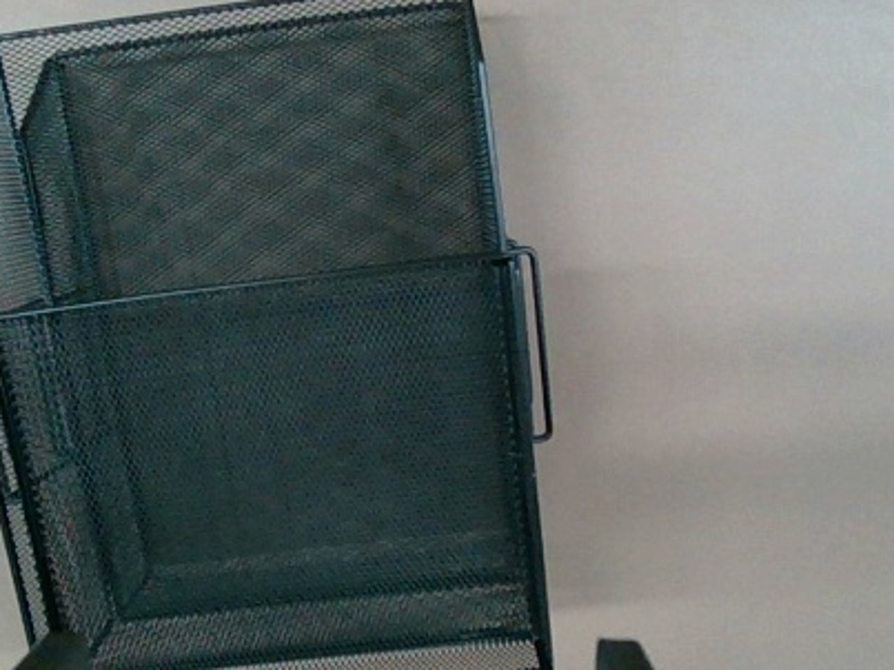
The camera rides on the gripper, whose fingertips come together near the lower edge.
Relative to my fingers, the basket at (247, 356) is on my left.
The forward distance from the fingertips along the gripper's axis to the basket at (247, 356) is 0.36 metres.
